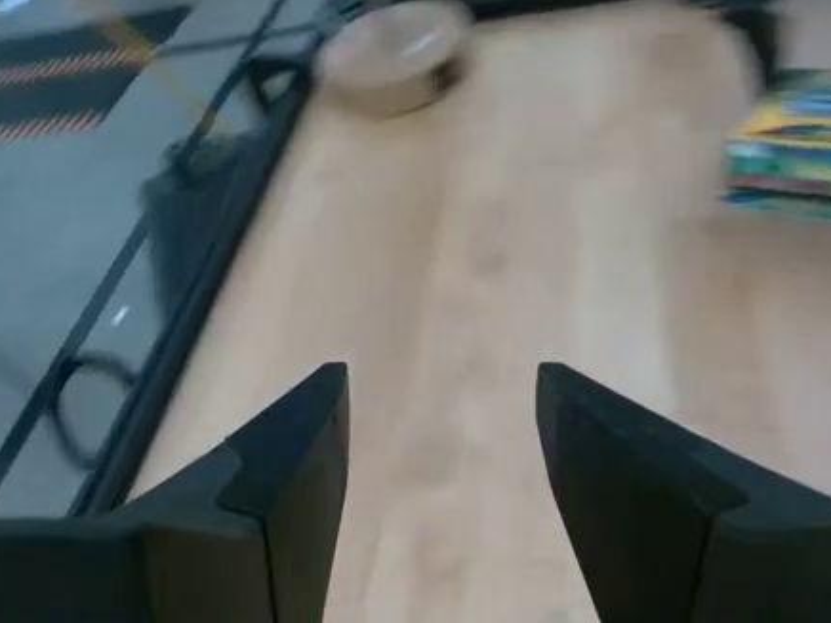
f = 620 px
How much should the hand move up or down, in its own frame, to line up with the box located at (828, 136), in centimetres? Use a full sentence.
The up/down offset of the box located at (828, 136) from the tool axis, in gripper coordinates, is 2.2 centimetres up.

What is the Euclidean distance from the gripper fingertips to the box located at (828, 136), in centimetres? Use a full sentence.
The box located at (828, 136) is located 29.5 centimetres from the end effector's fingertips.

